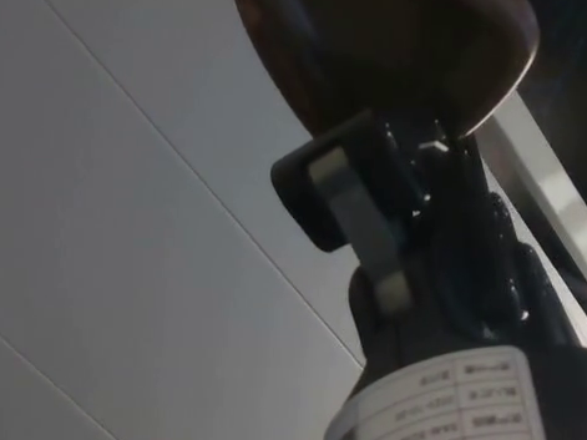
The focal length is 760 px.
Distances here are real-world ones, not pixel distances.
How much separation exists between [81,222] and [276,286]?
0.36m

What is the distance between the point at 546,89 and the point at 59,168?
1633 millimetres

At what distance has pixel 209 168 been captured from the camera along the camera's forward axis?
1313mm

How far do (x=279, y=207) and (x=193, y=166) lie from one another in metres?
0.17

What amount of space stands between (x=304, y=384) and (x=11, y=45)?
788mm

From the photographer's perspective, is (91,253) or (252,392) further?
(252,392)

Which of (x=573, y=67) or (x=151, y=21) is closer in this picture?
(x=151, y=21)

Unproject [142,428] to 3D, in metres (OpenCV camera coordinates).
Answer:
(-0.274, 0.380, 1.395)

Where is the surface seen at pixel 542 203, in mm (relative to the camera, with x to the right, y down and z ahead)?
(548, -36, 1645)

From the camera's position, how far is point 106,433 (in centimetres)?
138.7

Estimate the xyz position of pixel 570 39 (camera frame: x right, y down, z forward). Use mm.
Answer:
(851, -556, 2322)

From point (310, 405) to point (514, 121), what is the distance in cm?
71.3

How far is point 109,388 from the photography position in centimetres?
136.1

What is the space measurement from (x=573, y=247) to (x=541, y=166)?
225 mm

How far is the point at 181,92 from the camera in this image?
1.27 m

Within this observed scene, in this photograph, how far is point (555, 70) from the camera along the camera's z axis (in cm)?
233.8

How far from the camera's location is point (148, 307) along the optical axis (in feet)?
4.43

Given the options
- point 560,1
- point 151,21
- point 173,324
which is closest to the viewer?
point 151,21

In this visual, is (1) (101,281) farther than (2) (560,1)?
No

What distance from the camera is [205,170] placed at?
1.31 m

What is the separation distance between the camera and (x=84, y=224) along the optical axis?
4.217 feet

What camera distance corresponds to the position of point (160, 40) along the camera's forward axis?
1.24 m

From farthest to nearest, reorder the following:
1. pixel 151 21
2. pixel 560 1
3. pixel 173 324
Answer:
1. pixel 560 1
2. pixel 173 324
3. pixel 151 21
